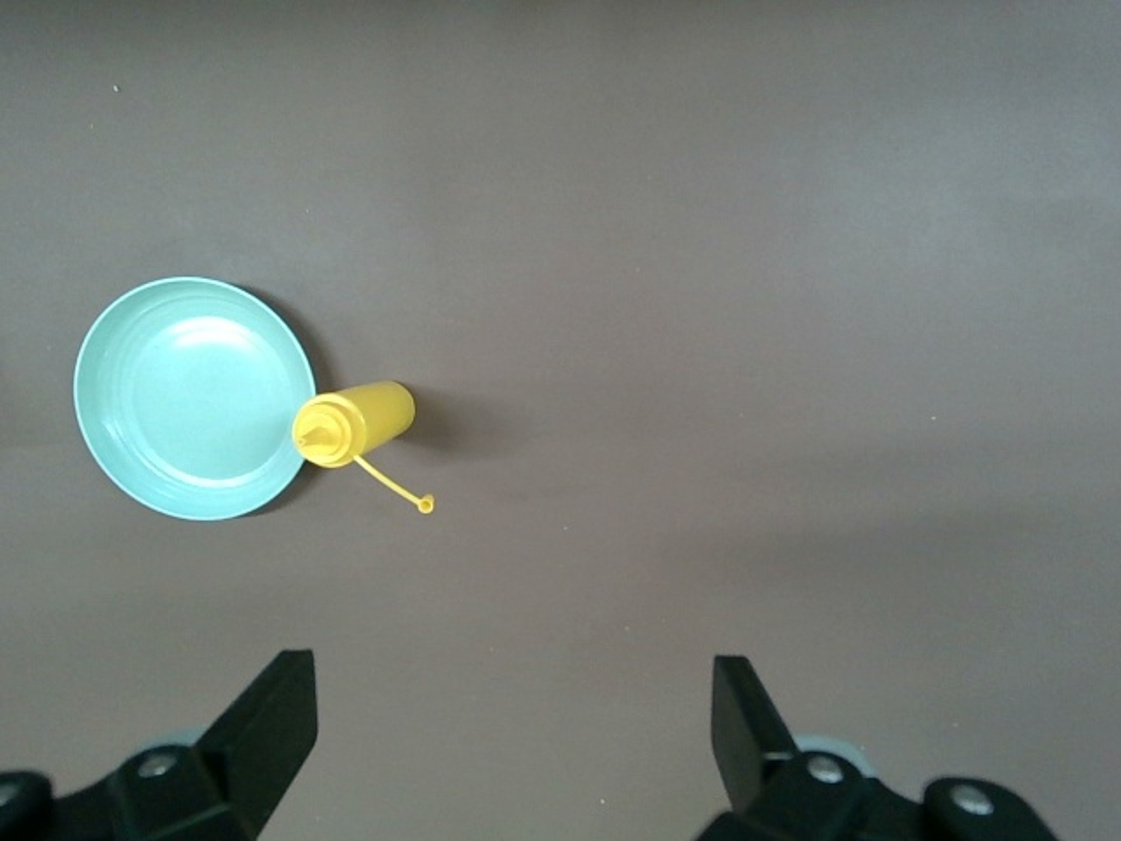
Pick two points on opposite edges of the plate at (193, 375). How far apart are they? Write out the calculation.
Physical size: about 19.7 cm
Opposite edges: (171, 514), (212, 281)
Size in the image = sqrt((212 - 171)^2 + (514 - 281)^2) = 237 px
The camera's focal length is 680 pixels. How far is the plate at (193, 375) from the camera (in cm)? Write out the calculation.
Distance = focal length * physical size / size in the image = 680 * 19.7 / 237 = 56.5 cm
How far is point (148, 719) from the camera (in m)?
0.614
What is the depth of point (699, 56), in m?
0.525
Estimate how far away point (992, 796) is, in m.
0.094
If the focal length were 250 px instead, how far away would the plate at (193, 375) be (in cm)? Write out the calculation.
Distance = focal length * physical size / size in the image = 250 * 19.7 / 237 = 20.8 cm
